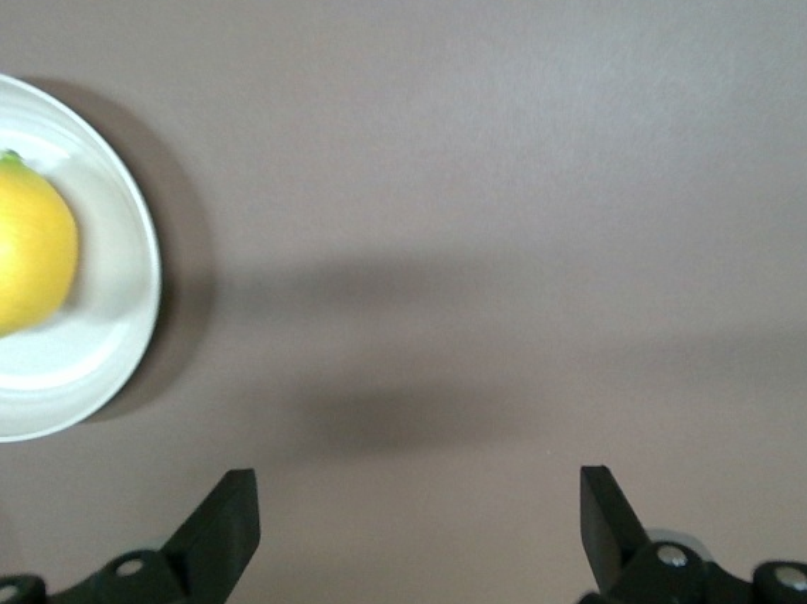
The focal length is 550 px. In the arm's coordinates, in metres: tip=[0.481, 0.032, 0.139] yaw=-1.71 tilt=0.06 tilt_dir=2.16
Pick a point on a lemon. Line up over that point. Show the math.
Lemon: pixel (38, 234)
Going straight down, the gripper lands at: (445, 343)
Offset right in the image ≈ -0.195 m
Offset up in the image ≈ 0.066 m
Image right, in the arm's axes = (cos(yaw), sin(yaw)) = (cos(-1.71), sin(-1.71)) = (-0.139, -0.990)
Image up, in the arm's axes = (-sin(yaw), cos(yaw)) = (0.990, -0.139)
Move = offset right × image right + offset up × image up = -0.195 × (-0.139, -0.990) + 0.066 × (0.990, -0.139) = (0.092, 0.184) m
Target = tip + move = (0.481, 0.032) + (0.092, 0.184) = (0.573, 0.216) m
Length of the move = √(0.092² + 0.184²) = 0.206 m
Already lined up (within 0.02 m)? 0.206 ≥ 0.02, so no
